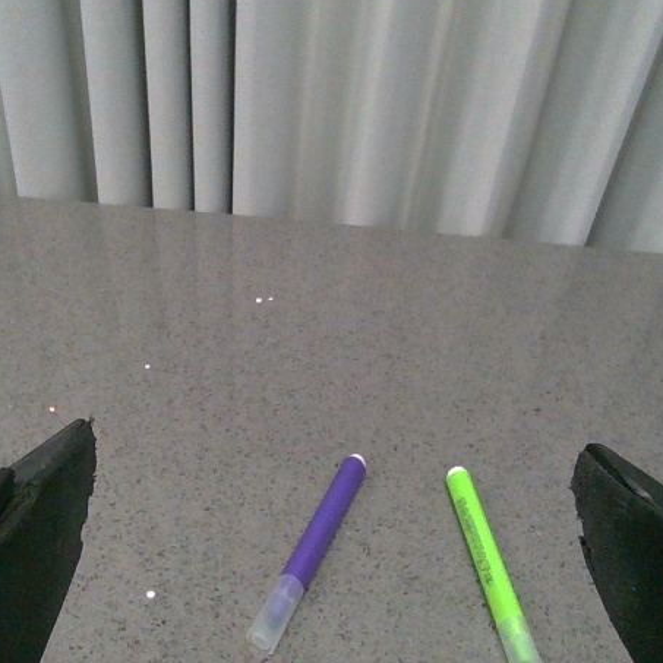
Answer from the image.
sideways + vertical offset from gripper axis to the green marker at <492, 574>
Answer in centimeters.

right: 10.7 cm / down: 20.6 cm

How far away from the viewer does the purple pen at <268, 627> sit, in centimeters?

29.1 cm

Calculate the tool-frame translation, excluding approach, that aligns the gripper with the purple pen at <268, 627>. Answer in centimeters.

left: 1.4 cm / down: 20.9 cm

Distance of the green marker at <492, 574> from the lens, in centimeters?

31.3 cm

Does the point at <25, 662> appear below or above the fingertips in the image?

below

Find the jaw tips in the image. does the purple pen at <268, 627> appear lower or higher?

lower

